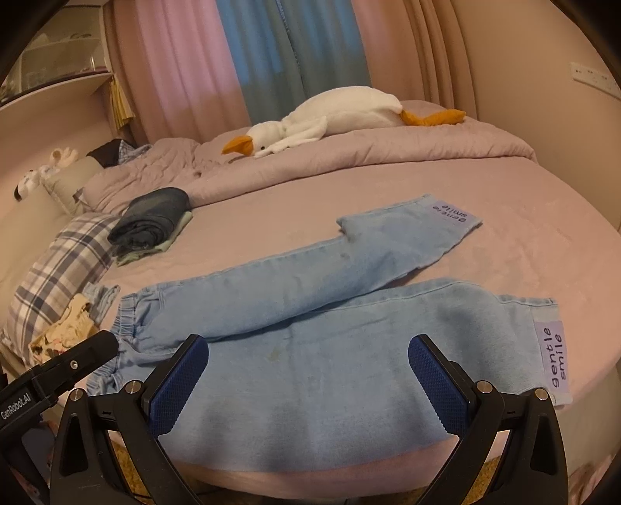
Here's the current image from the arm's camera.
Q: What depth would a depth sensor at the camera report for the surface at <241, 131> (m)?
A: approximately 1.101 m
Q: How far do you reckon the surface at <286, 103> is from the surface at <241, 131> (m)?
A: approximately 0.349 m
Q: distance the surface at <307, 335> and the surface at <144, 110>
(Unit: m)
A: approximately 1.819 m
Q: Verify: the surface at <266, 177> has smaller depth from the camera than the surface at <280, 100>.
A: yes
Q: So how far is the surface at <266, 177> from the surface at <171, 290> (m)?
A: approximately 0.425 m
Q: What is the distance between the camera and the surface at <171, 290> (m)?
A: approximately 0.375 m
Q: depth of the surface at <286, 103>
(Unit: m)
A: approximately 1.185 m
